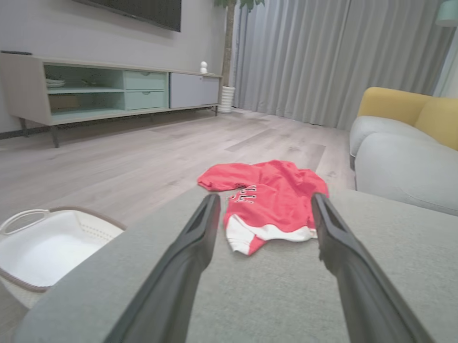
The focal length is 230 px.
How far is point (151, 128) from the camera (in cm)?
208.1
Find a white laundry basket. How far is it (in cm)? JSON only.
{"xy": [32, 254], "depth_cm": 54.1}
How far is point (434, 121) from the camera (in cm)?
201.8
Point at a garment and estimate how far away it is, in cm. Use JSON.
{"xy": [269, 215], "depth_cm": 32.6}
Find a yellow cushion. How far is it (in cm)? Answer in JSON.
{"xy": [392, 104], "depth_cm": 255.3}
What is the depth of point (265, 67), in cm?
367.5
